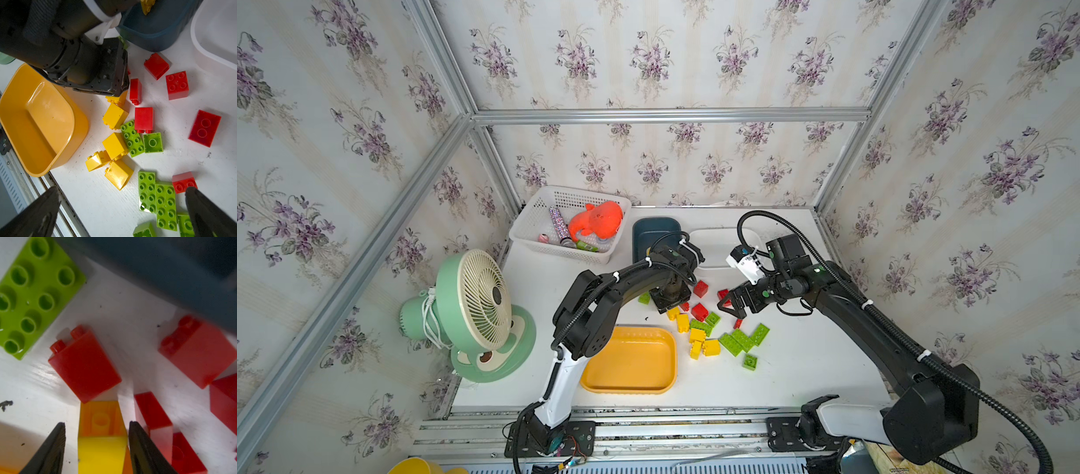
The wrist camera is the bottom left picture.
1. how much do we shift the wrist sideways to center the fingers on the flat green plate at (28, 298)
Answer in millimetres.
Left by 39 millimetres
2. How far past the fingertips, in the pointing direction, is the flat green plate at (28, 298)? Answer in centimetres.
~1.7 centimetres
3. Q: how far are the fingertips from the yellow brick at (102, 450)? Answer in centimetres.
~1.5 centimetres
